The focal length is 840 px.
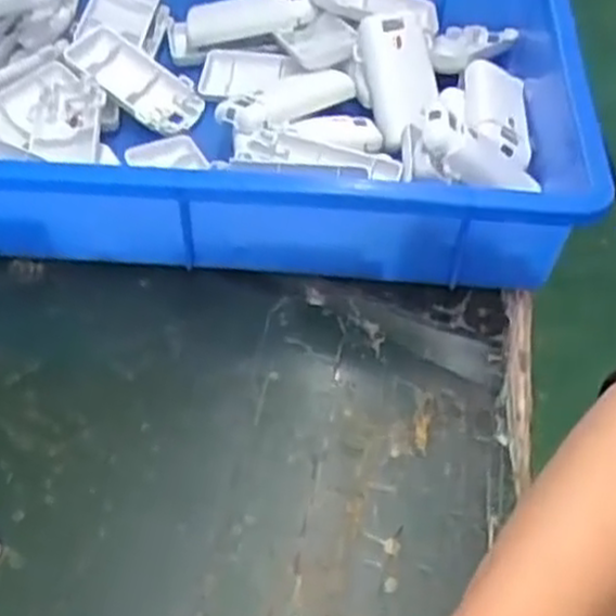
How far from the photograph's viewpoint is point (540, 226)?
1.408 ft

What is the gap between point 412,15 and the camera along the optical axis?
1.976 ft

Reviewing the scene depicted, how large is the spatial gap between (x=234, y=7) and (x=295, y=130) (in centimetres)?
15.9

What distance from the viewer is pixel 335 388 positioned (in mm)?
446

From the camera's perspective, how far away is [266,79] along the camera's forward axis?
0.590 m

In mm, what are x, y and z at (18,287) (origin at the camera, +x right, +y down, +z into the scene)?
(-170, -12, 485)

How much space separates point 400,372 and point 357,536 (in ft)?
0.330

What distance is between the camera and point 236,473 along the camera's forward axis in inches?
16.01

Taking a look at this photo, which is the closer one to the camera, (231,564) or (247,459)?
(231,564)

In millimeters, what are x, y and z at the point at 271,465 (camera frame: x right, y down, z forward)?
(-18, 78, 410)

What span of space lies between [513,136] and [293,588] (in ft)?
0.999

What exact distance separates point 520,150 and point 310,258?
0.484 ft

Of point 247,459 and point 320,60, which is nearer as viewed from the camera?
point 247,459

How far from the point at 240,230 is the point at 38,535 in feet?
0.618

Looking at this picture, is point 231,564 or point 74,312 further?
point 74,312

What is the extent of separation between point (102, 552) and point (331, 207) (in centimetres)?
20.2

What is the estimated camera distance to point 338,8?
0.617 m

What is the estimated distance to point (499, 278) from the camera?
474 mm

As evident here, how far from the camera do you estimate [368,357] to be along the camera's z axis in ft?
1.503

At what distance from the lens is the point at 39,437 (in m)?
0.415

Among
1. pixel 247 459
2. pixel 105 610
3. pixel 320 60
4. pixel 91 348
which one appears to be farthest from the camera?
pixel 320 60

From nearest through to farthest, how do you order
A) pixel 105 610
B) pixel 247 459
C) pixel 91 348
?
pixel 105 610 → pixel 247 459 → pixel 91 348

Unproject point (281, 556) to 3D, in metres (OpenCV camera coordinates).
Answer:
(-0.012, 0.114, 0.376)
